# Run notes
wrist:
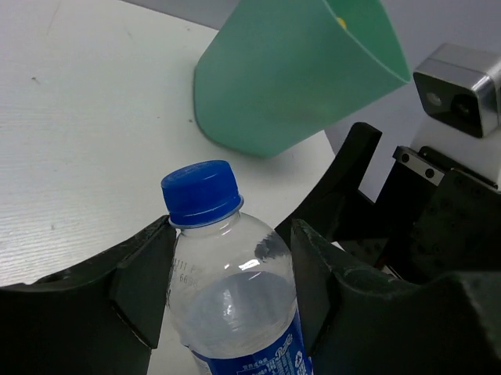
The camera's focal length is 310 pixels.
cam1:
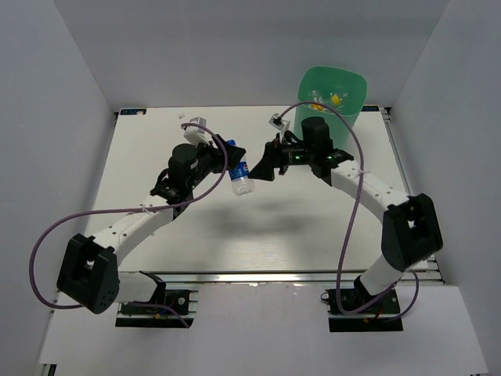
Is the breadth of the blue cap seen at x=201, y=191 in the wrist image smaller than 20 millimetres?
no

